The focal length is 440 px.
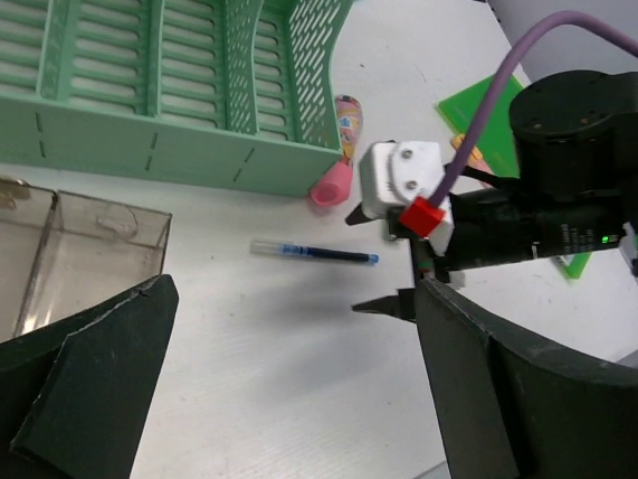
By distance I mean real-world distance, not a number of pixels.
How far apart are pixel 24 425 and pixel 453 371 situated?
0.092 metres

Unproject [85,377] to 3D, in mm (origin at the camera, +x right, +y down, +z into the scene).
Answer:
(-51, 30, 93)

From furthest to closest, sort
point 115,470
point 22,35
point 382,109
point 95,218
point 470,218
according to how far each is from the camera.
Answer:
point 382,109, point 22,35, point 95,218, point 470,218, point 115,470

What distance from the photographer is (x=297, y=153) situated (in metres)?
0.389

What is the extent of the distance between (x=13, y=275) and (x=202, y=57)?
294 mm

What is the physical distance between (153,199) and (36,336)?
12.69 inches

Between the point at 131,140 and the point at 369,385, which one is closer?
the point at 131,140

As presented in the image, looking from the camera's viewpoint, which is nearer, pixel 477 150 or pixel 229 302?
pixel 229 302

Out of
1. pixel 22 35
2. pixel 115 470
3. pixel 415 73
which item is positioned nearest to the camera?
pixel 115 470

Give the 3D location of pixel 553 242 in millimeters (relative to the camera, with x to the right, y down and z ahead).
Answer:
(155, 2, 291)

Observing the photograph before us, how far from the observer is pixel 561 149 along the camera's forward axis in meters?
0.242

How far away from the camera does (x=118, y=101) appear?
412mm

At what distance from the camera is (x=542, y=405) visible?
6.8cm

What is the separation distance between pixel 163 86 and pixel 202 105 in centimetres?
4.2

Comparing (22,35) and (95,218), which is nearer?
(95,218)

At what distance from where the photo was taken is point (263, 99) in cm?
49.4

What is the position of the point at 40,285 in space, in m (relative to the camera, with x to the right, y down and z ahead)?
(-0.213, 0.036, 0.328)

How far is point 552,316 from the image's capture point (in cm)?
58.4

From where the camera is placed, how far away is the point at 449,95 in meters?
0.669

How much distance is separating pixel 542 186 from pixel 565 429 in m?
0.237

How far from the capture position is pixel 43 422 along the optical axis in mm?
79

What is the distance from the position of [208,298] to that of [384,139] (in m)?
0.313

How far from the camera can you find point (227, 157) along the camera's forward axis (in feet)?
1.245
